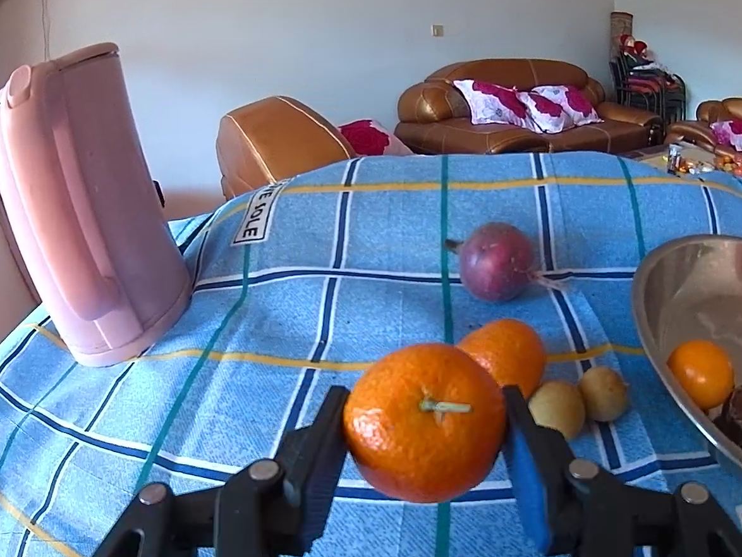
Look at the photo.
**Question:** Is the tangerine at (426, 415) narrow enough for fingers limited to a 3cm opening?
**Answer:** Nope.

**Question:** Quick one: in the image, is the purple fruit at (496, 255) right of the blue checked cloth at (229, 361) or left of it?
**Answer:** Right.

**Question:** To put the blue checked cloth at (229, 361) where the tangerine at (426, 415) is, should it go right or left in the photo?
**Answer:** Right.

**Question:** The purple fruit at (496, 255) doesn't move. Which way, right or left, does the pink kettle at (103, 258) need to travel in the image to reach it?
**Answer:** Right.

**Question:** Is the purple fruit at (496, 255) less than 9cm in width?
**Answer:** Yep.

**Question:** To reach the tangerine at (426, 415), which is stationary, would the blue checked cloth at (229, 361) move closer to the camera or farther from the camera?
**Answer:** Closer.

